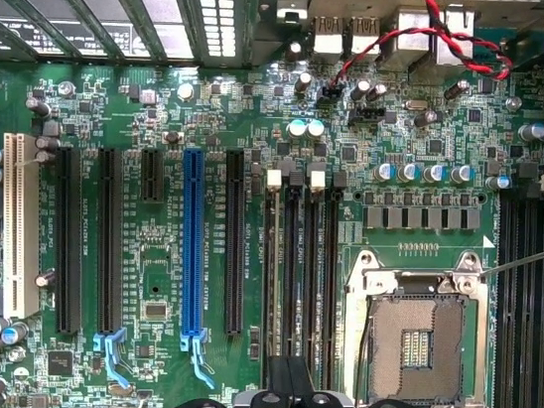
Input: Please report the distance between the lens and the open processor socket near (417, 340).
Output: 203 millimeters
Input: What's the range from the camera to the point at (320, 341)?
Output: 199 millimeters
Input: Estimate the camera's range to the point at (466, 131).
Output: 209 millimeters
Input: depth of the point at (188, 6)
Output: 140 millimeters
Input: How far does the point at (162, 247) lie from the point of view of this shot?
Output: 195 millimeters
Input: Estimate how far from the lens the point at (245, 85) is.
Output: 199 millimeters
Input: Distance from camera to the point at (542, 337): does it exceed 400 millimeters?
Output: no
